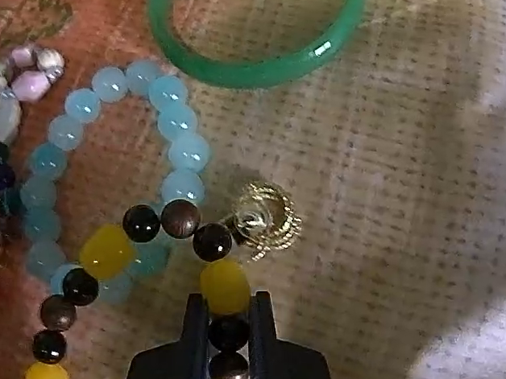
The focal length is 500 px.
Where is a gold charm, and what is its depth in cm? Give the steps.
Position in the image: (262, 221)
Opposite edges: (244, 188), (280, 249)
Size in the image = √((280 − 244)² + (249 − 188)²) = 71 px
True size ≈ 2.0 cm
Depth = focal length × true size / size in the image = 500 × 2.0 / 71 = 14.1 cm
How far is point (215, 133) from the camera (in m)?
0.144
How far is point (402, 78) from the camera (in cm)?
13.8
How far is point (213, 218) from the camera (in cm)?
13.5
